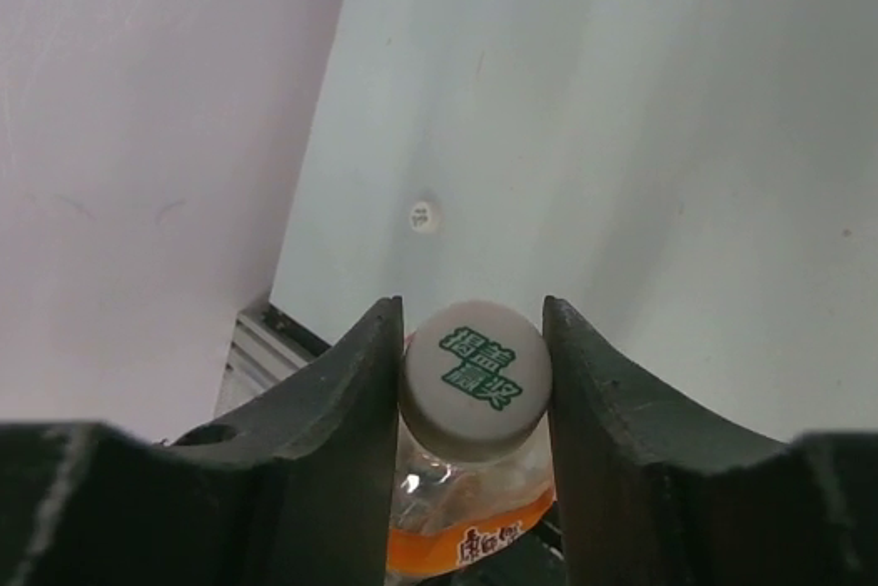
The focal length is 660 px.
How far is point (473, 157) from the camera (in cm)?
58.9
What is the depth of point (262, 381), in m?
0.785
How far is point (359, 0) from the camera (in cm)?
73.3
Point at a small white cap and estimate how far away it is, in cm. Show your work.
Location: (474, 393)
Edge pixels: (470, 461), (482, 303)
Apparent size = √((482 − 470)² + (461 − 303)²) = 158 px
Real size ≈ 3.2 cm
Distance = focal length × real size ÷ apparent size = 660 × 3.2 ÷ 158 = 13.4 cm
